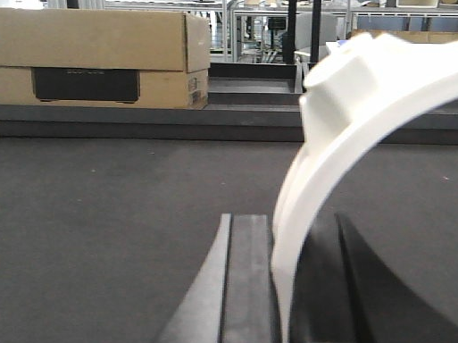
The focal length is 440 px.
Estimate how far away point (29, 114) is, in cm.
98.9
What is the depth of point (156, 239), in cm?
65.4
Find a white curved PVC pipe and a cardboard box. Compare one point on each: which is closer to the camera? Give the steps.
White curved PVC pipe: pixel (375, 84), depth: about 8.7 cm
Cardboard box: pixel (45, 37), depth: about 96.4 cm
Comparison: 8.7 < 96.4
Closer to the camera: white curved PVC pipe
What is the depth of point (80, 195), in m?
0.77
